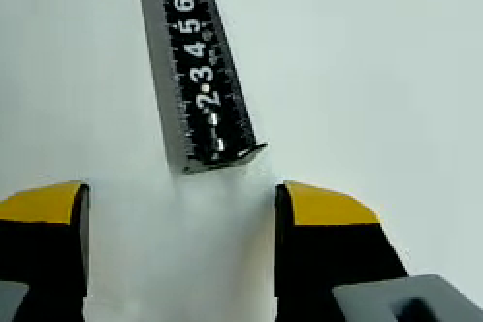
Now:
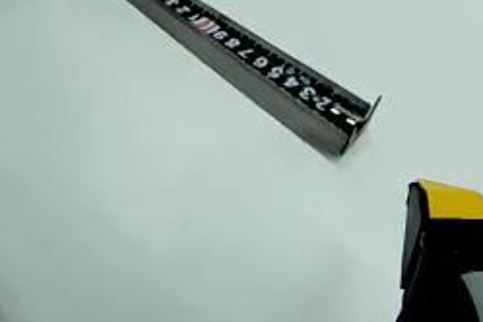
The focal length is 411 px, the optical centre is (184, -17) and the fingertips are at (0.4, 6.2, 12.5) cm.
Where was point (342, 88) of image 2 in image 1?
[242, 97]
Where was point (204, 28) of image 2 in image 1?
out of view
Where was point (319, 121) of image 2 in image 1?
[183, 117]
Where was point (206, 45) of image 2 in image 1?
out of view
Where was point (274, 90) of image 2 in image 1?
[167, 49]
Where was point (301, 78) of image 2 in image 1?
[211, 52]
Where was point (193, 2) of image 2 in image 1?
out of view
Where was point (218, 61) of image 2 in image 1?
out of view
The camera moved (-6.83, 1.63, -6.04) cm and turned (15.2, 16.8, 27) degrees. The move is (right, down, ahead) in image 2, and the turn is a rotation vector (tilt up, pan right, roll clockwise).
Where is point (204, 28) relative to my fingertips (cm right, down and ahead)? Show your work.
Same point in image 1: out of view, so can't triangulate
Estimated depth ≈ 22.6 cm
Right of the camera = (x - centre x) × depth / focal length = (204 - 184) × 22.6 / 411 = 1.1 cm
Down from the camera = (y - centre y) × depth / focal length = (28 - (-17)) × 22.6 / 411 = 2.5 cm
Offset = (right, down, depth) - fingertips = (1.1, 2.5, 22.6) - (0.4, 6.2, 12.5) = (0.7, -3.7, 10.1) cm
Would the fingertips close on that exact spot? no
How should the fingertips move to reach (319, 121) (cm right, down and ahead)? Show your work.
Same point in image 1: (183, 117)
Lens distortion: large, but it has little effect on this depth
Without the rotation = (183, 117) rotated by (-15.2, -16.8, -27) degrees = (155, 267)
Parallax in x = 155 - 319 = -164 px
Pixels from centre = 155 - 184 = -29 px
Depth = (focal length × move right - pixels from centre × move ahead) / parallax = (411 × (-6.83) - (-29) × (-6.04)) / (-164) = (-2807.13 - 175.16) / (-164) = -2982.29 / (-164) = 18.2 cm
Right of the camera ≈ 6.4 cm
Down from the camera ≈ 6.6 cm
Offset = (right, down, depth) - fingertips = (6.4, 6.6, 18.2) - (0.4, 6.2, 12.5) = (6.0, 0.4, 5.7) cm
Would the fingertips close on that exact spot? no
